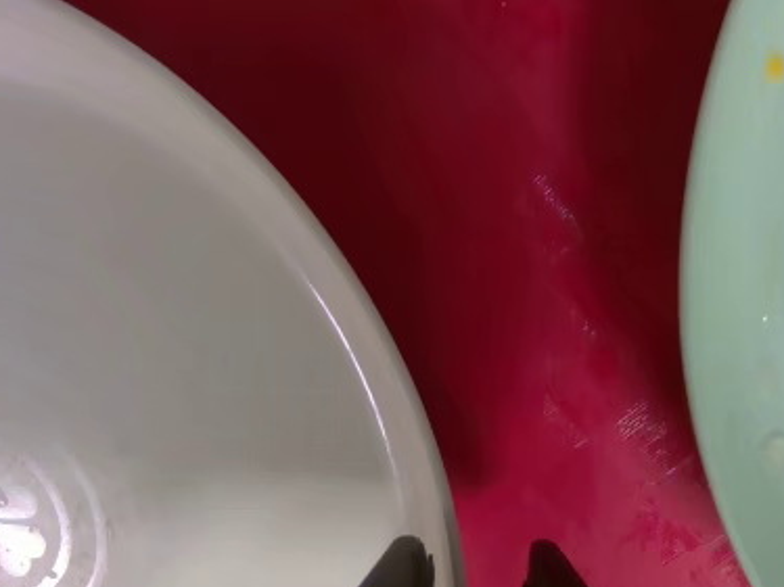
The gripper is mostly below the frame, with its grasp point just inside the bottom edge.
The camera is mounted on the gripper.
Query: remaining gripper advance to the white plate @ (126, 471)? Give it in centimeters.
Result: Approximately 2.4 cm.
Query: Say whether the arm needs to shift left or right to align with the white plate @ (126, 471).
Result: Left.
